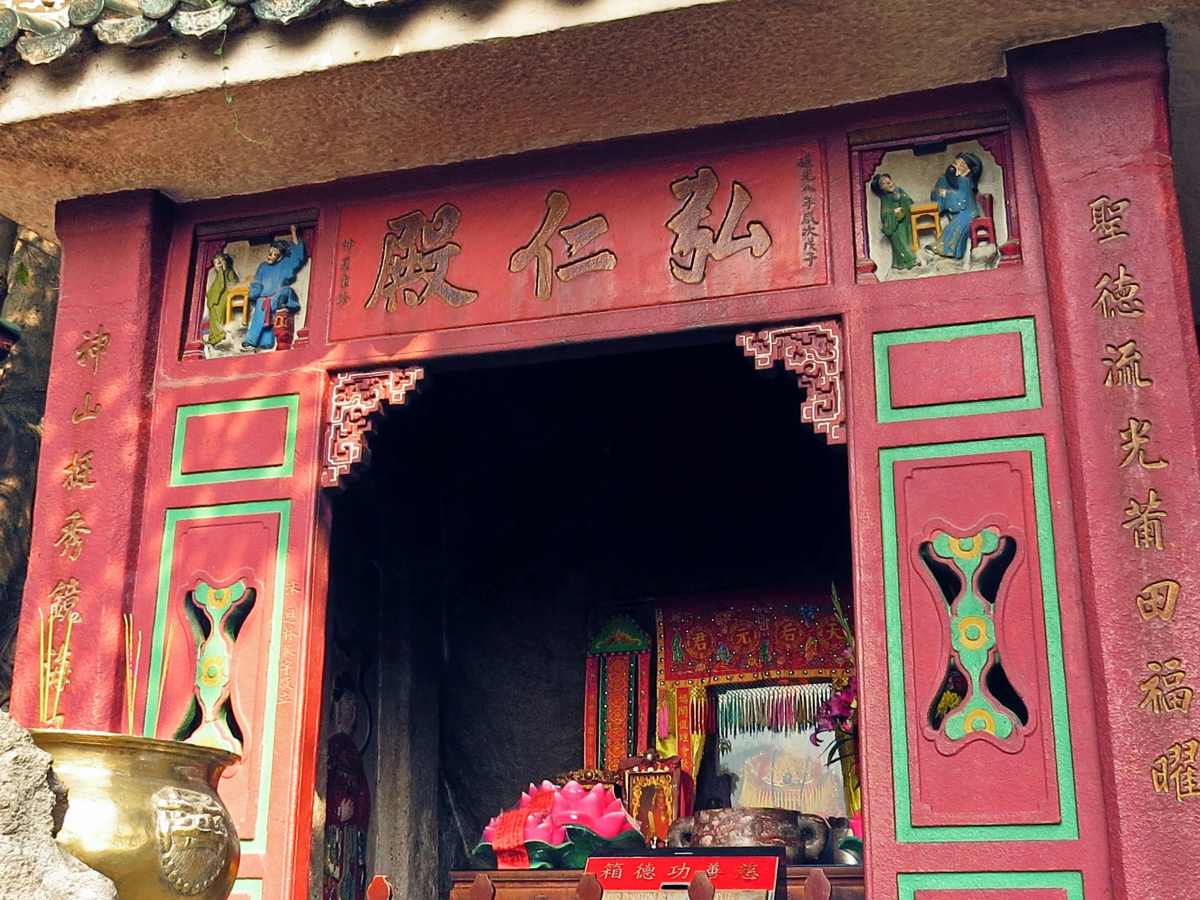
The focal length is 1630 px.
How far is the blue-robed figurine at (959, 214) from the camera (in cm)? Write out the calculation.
Opposite edges: (961, 153), (953, 260)
True span ~ 35.8 cm
Span in pixels = sqrt((961 - 953)**2 + (260 - 153)**2) = 107 px
Distance = focal length * true span / span in pixels = 1630 * 35.8 / 107 = 545.4 cm
